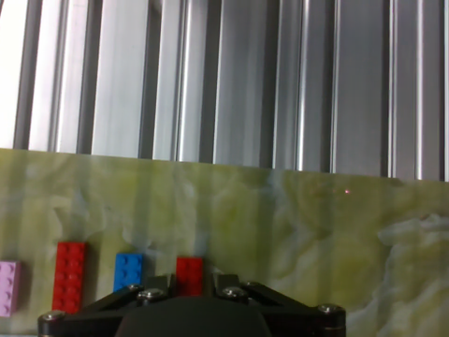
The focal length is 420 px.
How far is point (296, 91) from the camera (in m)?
0.278
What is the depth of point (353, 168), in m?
0.274
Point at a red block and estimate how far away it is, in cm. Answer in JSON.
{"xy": [70, 249], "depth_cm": 25.1}
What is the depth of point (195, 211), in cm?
26.6
